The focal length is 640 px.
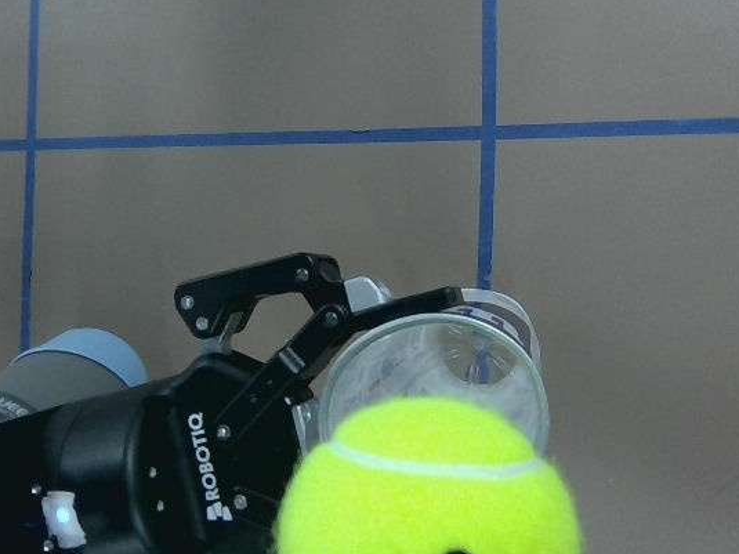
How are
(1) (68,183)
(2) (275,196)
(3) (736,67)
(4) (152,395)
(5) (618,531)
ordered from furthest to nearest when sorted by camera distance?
(1) (68,183), (2) (275,196), (5) (618,531), (3) (736,67), (4) (152,395)

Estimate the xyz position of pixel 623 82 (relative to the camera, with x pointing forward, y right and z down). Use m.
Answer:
(0.425, 0.171, -0.131)

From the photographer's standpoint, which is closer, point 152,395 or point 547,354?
point 152,395

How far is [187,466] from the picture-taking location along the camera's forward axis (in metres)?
0.23

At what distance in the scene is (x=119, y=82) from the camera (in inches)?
21.14

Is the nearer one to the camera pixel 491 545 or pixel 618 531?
pixel 491 545

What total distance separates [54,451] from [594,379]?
0.34 m

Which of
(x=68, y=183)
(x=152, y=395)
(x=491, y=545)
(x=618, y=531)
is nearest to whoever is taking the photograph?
(x=491, y=545)

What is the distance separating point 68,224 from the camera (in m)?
0.56

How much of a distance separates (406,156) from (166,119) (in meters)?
0.21

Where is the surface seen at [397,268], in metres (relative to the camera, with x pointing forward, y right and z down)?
(0.473, 0.021, -0.006)

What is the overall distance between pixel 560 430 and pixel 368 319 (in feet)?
0.87

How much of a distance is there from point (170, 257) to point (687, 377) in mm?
397

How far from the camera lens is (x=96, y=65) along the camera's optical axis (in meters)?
0.54

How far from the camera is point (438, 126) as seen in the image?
46.1 cm

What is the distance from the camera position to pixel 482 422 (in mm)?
154

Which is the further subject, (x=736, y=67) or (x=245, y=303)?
(x=736, y=67)

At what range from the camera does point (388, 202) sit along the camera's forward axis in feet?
1.55

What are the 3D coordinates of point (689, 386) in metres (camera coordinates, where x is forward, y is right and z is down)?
(0.419, 0.210, 0.072)

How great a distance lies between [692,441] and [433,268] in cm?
20.6

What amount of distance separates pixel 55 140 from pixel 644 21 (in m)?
0.48

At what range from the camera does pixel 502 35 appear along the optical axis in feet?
1.47

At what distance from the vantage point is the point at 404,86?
46.8 centimetres
